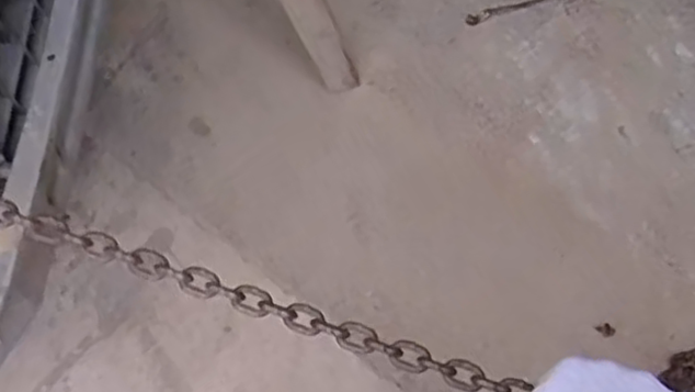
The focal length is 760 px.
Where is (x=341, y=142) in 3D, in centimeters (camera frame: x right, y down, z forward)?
(-0.8, -7.7, 109.3)

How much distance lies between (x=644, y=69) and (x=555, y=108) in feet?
0.52

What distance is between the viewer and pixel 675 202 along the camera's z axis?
0.97m

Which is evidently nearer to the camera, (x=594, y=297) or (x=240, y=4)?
(x=594, y=297)

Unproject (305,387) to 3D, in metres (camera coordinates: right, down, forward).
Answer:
(-0.049, 0.227, 0.920)

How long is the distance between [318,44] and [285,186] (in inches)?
7.86

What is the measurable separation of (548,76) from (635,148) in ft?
0.59

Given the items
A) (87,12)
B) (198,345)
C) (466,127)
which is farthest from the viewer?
(466,127)

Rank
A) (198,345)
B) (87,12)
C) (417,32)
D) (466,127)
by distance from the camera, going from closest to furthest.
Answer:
(87,12) → (198,345) → (466,127) → (417,32)

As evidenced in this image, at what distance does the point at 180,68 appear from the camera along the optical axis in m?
1.24

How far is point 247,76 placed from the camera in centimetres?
121.6

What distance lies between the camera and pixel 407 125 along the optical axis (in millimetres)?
1104

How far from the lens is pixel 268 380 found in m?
0.93

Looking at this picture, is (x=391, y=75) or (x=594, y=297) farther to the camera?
(x=391, y=75)

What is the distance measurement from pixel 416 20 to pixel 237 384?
635 mm

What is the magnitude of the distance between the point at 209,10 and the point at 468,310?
0.70 metres

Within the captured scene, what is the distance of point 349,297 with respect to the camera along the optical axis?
960 millimetres

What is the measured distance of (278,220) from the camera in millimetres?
1027

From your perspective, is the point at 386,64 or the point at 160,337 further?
the point at 386,64

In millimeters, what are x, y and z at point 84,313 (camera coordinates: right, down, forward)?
(-345, 155, 1049)

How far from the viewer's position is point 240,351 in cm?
95.8

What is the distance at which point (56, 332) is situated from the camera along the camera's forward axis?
1049 millimetres

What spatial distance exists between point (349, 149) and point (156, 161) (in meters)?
0.28
